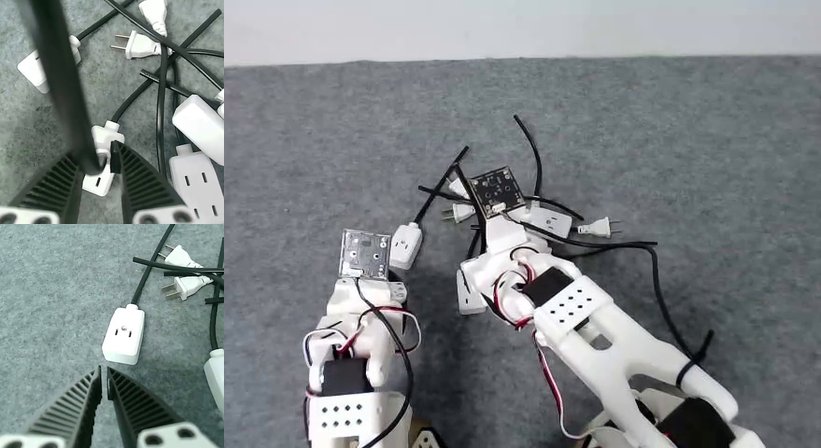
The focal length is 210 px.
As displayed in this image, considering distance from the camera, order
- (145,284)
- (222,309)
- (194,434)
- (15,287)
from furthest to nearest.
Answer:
(15,287) > (145,284) > (222,309) > (194,434)

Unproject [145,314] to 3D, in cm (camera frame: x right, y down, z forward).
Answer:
(3.3, -2.2, 20.7)

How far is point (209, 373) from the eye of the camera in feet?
0.534

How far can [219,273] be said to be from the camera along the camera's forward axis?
19.7 cm

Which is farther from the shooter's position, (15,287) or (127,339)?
(15,287)

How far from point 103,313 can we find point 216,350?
111 millimetres

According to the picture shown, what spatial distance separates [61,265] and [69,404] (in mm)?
203

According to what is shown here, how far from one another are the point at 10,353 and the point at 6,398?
0.043m

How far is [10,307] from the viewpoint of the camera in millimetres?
240

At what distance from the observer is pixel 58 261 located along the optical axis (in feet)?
0.849

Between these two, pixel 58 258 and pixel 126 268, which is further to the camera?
pixel 58 258

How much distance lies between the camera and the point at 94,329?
210mm

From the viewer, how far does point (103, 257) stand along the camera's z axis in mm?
250

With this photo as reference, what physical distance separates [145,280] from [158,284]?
1.5cm

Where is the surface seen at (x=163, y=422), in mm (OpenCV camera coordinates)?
(20, 33, 80)

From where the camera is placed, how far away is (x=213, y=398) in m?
0.164

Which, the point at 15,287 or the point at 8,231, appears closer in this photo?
the point at 15,287

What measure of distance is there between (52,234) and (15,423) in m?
0.229

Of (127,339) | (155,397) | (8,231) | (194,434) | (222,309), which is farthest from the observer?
(8,231)

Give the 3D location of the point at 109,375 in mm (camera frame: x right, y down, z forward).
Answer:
(-2, 22, 116)

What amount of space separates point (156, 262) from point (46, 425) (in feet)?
0.676

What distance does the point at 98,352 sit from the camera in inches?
7.82

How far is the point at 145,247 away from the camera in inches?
9.65
